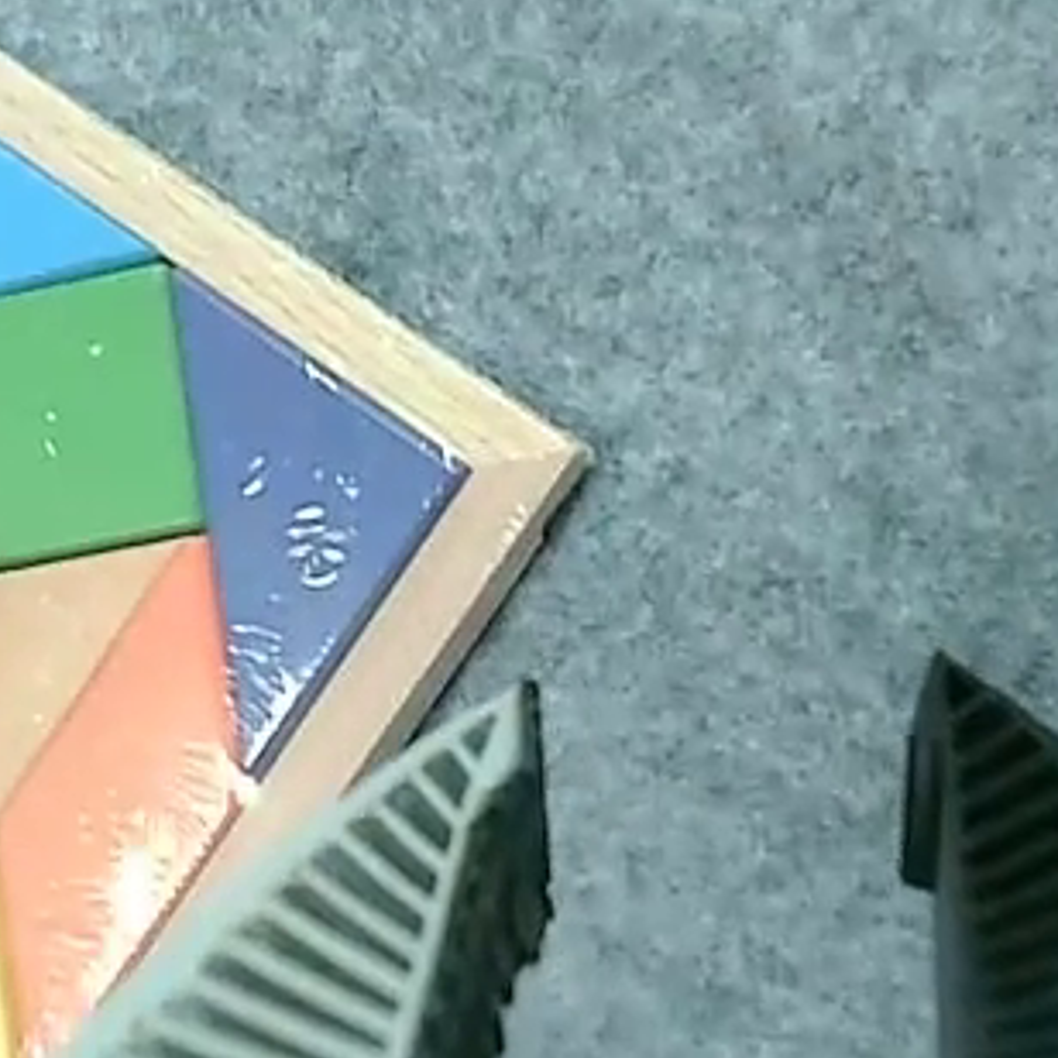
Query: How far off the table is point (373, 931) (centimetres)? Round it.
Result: Measured up from the table, point (373, 931) is at 9cm.
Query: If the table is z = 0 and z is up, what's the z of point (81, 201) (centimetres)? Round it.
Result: Measured up from the table, point (81, 201) is at 0cm.
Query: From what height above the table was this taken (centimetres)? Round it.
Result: The lens's height over the table is 19cm.
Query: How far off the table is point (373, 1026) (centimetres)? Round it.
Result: Relative to the table, the height of point (373, 1026) is 10cm.
